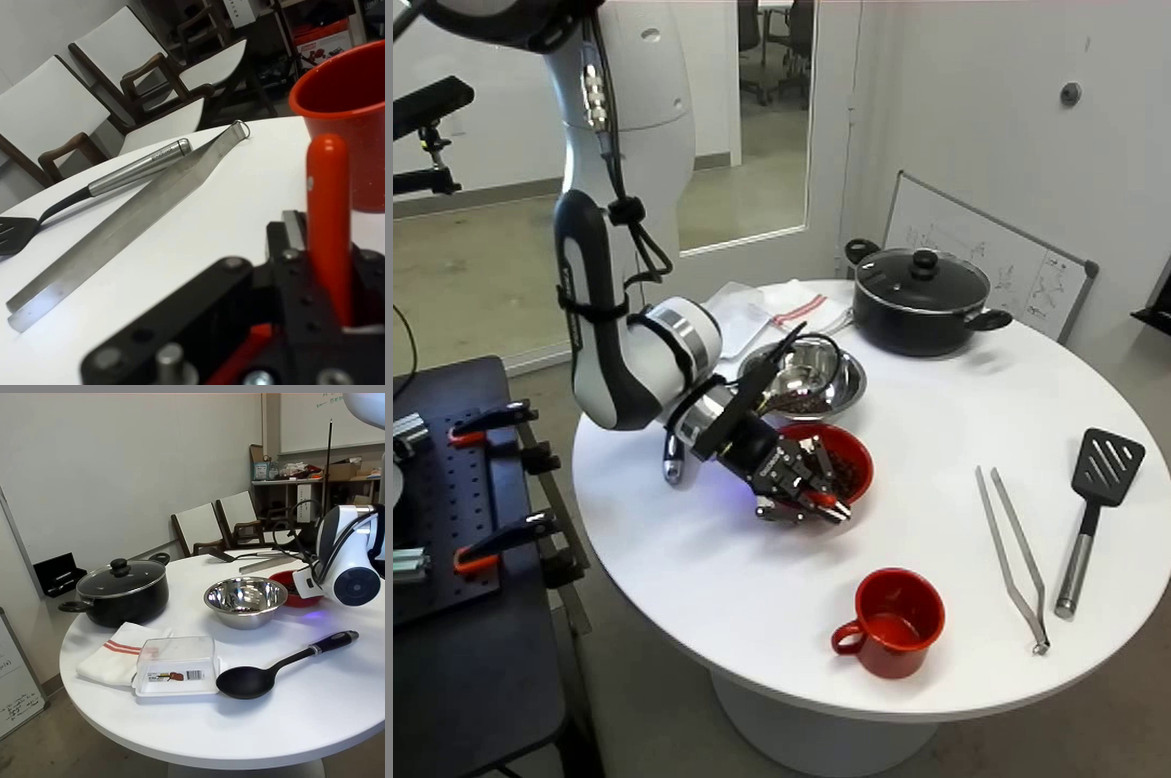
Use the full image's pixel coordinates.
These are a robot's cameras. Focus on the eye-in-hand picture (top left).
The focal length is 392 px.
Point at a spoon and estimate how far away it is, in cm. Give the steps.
Position in the image: (328, 213)
Edges: (307, 230), (350, 230)
Span in pixels = 350 − 307 = 43 px
Physical span ≈ 1.3 cm
Distance = focal length × physical span ÷ span in pixels = 392 × 1.3 ÷ 43 = 11.9 cm
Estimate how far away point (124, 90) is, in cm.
165.6
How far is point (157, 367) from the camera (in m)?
0.083
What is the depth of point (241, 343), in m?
0.121
